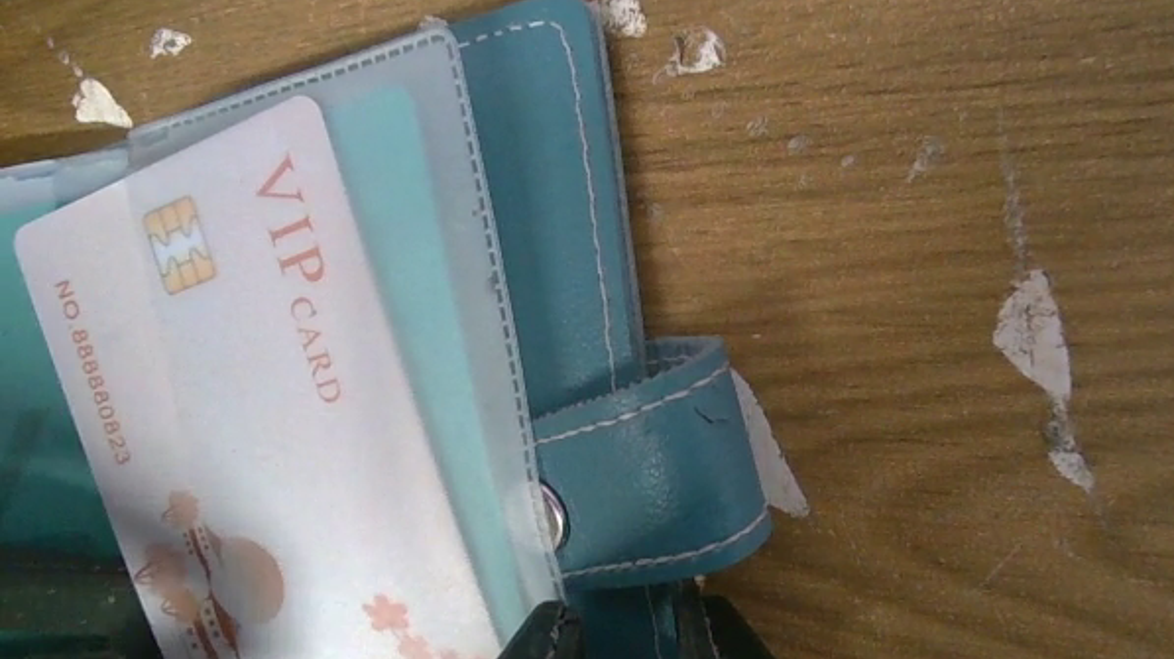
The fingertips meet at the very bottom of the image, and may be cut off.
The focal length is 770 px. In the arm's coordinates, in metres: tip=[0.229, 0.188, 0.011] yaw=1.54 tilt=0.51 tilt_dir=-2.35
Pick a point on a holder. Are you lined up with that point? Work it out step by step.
Holder: pixel (571, 160)
Going straight down, the gripper lands at: (636, 643)
Gap right in the image ≈ -0.006 m
Gap up in the image ≈ 0.059 m
Image right, in the arm's axes = (cos(yaw), sin(yaw)) = (cos(1.54), sin(1.54)) = (0.031, 1.000)
Image up, in the arm's axes = (-sin(yaw), cos(yaw)) = (-1.000, 0.031)
Move = gap right * image right + gap up * image up = -0.006 * (0.031, 1.000) + 0.059 * (-1.000, 0.031) = (-0.059, -0.004) m
Target = tip + move = (0.229, 0.188) + (-0.059, -0.004) = (0.170, 0.184) m
Distance to move = sqrt((-0.059)^2 + (-0.004)^2) = 0.059 m
Lined up (within 0.02 m)? 0.059 >= 0.02, so no
